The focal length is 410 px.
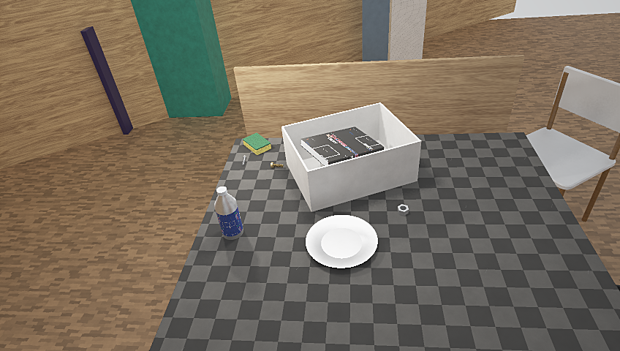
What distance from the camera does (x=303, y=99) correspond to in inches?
73.73

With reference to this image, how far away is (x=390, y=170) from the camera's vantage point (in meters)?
1.402

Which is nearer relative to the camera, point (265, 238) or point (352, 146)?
point (265, 238)

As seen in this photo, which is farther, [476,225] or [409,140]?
[409,140]

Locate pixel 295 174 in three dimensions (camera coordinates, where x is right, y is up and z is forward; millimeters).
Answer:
(-51, 4, 1490)

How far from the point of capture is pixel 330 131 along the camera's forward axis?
1.591 m

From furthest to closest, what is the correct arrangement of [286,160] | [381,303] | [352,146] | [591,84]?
[591,84] → [286,160] → [352,146] → [381,303]

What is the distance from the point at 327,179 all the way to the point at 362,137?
259mm

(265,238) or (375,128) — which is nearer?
(265,238)

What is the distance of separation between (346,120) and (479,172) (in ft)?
1.704

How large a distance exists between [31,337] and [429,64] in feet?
7.869

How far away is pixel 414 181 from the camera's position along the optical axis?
1.470 metres

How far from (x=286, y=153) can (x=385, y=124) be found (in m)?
0.398

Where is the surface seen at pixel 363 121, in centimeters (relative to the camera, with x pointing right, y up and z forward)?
(20.7, 21.2, 161.4)

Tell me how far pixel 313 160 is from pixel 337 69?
0.438 m

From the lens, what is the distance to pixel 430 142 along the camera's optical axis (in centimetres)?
165.4

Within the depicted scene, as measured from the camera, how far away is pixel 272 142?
175.2 centimetres

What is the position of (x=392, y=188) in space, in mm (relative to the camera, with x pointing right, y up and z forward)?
(289, -45, 1453)

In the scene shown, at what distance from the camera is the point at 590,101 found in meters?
2.221

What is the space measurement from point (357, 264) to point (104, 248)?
2077 millimetres

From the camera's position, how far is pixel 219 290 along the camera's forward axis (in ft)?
3.821

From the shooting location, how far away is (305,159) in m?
1.627

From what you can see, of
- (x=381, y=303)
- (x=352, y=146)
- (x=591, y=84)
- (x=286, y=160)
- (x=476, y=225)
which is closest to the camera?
(x=381, y=303)
